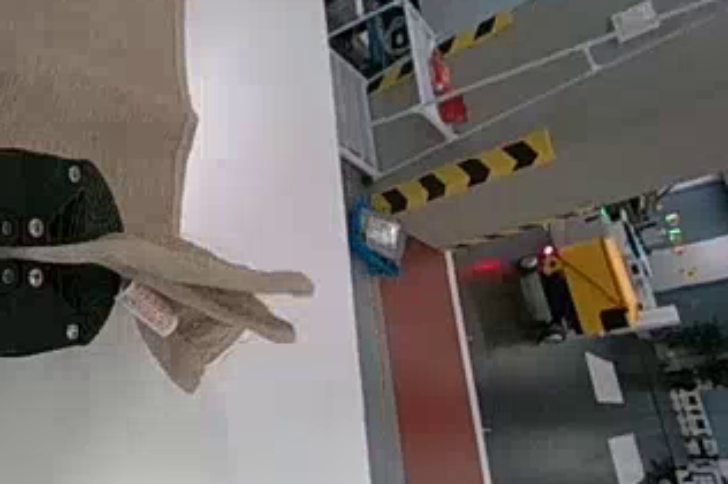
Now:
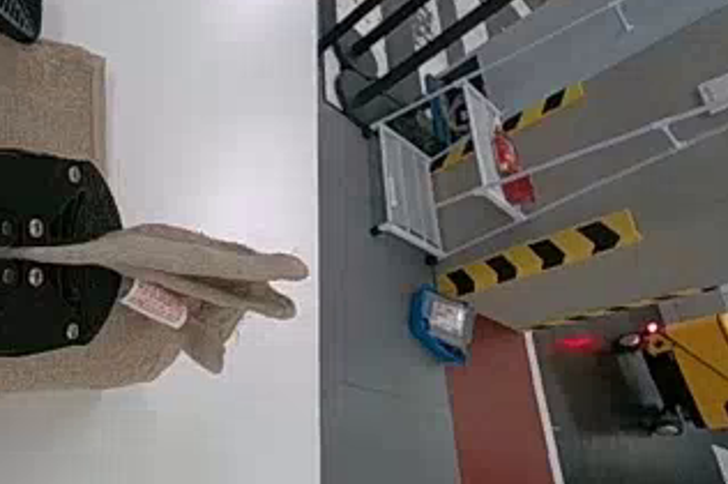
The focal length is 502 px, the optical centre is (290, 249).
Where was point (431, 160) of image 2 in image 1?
[368, 81]
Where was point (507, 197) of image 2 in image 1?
[442, 116]
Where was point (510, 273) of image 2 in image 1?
[439, 190]
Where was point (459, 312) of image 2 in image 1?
[393, 227]
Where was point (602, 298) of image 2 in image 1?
[517, 215]
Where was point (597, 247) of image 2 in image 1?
[518, 165]
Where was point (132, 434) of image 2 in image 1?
[216, 214]
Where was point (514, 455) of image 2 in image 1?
[435, 358]
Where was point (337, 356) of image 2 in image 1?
hidden
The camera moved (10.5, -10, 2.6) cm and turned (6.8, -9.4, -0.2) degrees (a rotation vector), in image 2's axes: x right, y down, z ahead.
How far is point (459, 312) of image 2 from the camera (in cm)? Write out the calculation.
Same point in image 1: (393, 227)
Lens distortion: small
Corrected for the turn = (393, 227) rotated by (-6.8, 9.4, 0.2) degrees = (483, 288)
Shift in x = 483 - 459 = 24 px
Pixels from centre = 483 - 290 = 193 px
Depth = (focal length * move right - pixels from centre * move ahead) / shift = (502 * 10.5 - 193 * 2.6) / 24 = (5271 - 501.8) / 24 = 4769.2 / 24 = 198.7 cm
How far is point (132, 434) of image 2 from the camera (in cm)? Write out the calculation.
Same point in image 1: (216, 214)
Lens distortion: small
Corrected for the turn = (216, 214) rotated by (-6.8, 9.4, 0.2) degrees = (299, 274)
Shift in x = 299 - 132 = 167 px
Pixels from centre = 299 - 290 = 9 px
Depth = (focal length * move right - pixels from centre * move ahead) / shift = (502 * 10.5 - 9 * 2.6) / 167 = (5271 - 23.4) / 167 = 5247.6 / 167 = 31.4 cm
